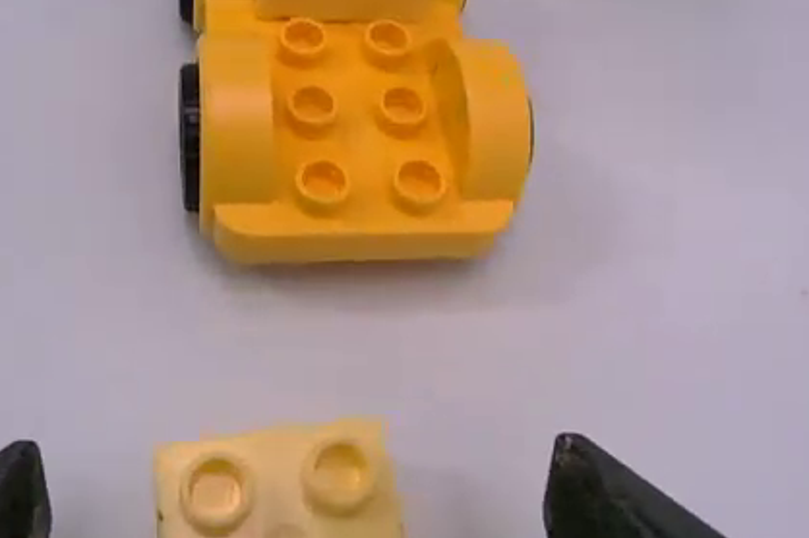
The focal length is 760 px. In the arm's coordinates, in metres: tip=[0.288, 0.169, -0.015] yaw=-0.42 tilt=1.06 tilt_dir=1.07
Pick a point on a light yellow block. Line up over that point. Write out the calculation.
Light yellow block: at (281, 531)
Going straight down, the gripper lands at: (295, 489)
Error right in the picture ~ -0.002 m
Error up in the picture ~ -0.005 m
Picture right, in the arm's axes = (cos(yaw), sin(yaw)) = (cos(-0.42), sin(-0.42)) = (0.913, -0.408)
Picture up, in the arm's axes = (-sin(yaw), cos(yaw)) = (0.408, 0.913)
Move = error right * picture right + error up * picture up = -0.002 * (0.913, -0.408) + (-0.005) * (0.408, 0.913) = (-0.004, -0.004) m
New position = tip + move = (0.288, 0.169) + (-0.004, -0.004) = (0.284, 0.165) m
Distance to move = sqrt((-0.004)**2 + (-0.004)**2) = 0.006 m
Lined up already (within 0.02 m)? 0.006 < 0.02, so yes
